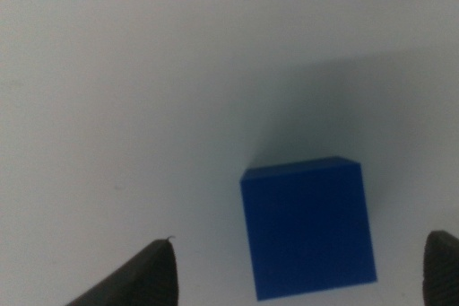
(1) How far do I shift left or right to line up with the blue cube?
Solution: Right by 0.4 centimetres
